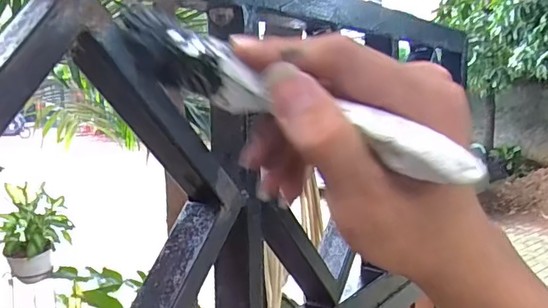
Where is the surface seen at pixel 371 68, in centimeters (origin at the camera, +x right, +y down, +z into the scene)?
(3.7, -3.2, 18.0)

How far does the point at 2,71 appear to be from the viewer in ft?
0.734

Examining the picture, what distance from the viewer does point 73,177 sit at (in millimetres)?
2514

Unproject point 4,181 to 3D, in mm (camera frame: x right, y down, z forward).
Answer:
(-1366, 140, 2406)

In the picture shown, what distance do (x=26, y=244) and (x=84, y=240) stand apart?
0.281 metres

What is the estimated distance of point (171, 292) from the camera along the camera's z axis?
0.329m

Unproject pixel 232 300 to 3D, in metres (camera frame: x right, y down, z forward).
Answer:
(-0.034, 0.121, 0.391)

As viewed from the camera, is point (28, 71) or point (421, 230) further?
point (28, 71)

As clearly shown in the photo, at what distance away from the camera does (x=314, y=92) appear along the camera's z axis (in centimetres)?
17.8

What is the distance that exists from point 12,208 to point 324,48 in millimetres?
2590

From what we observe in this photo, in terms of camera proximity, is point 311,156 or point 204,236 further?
point 204,236

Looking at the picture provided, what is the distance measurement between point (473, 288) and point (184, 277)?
0.195 meters

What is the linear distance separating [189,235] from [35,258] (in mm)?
2357

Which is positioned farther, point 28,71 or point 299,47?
point 28,71

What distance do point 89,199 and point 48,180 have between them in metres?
0.228

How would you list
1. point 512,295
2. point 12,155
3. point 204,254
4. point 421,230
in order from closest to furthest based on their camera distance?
1. point 421,230
2. point 512,295
3. point 204,254
4. point 12,155

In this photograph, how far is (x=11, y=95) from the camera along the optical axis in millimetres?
225

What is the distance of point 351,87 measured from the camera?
0.601ft

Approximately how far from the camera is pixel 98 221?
256.0 centimetres

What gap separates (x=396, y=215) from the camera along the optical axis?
0.184 metres

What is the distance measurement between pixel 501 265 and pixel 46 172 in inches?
101.54

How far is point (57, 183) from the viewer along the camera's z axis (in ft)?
8.148

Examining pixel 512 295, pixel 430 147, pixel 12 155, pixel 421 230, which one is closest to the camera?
pixel 430 147
